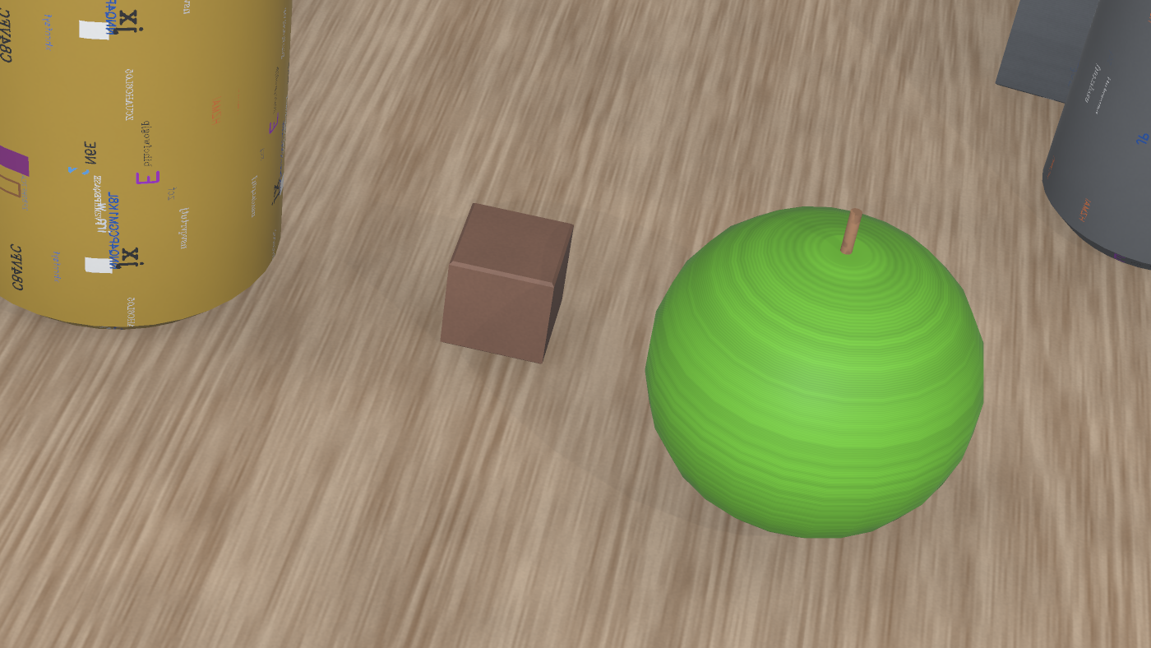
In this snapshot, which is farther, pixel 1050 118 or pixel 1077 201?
pixel 1050 118

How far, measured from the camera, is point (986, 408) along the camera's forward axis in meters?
0.516

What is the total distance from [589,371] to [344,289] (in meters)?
0.063

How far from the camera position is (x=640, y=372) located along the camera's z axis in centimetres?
51.0

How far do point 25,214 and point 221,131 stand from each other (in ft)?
0.157

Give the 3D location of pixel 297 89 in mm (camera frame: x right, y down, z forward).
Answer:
(-75, -64, 581)

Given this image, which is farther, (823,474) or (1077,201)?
(1077,201)

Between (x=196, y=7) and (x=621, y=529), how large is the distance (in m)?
0.143

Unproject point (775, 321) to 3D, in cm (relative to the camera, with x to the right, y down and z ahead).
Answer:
(4.0, -0.1, 43.3)

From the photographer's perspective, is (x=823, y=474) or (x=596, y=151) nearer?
(x=823, y=474)

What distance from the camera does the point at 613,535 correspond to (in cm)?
46.7

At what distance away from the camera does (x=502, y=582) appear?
17.80 inches

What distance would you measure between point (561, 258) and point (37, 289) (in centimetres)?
12.0

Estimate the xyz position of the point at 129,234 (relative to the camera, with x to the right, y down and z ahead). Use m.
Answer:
(-0.098, -0.020, 0.473)

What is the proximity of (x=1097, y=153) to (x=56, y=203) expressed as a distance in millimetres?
262

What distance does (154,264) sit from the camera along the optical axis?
0.480m

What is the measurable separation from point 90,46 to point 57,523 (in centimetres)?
10.0

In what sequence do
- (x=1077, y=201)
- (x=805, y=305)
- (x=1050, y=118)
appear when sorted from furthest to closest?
(x=1050, y=118), (x=1077, y=201), (x=805, y=305)

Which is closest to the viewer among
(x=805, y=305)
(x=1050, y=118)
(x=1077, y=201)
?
(x=805, y=305)

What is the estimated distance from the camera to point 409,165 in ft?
1.840

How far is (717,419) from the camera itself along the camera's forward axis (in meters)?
0.439

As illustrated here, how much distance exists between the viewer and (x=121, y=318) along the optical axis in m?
0.488

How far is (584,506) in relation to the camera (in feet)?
1.550
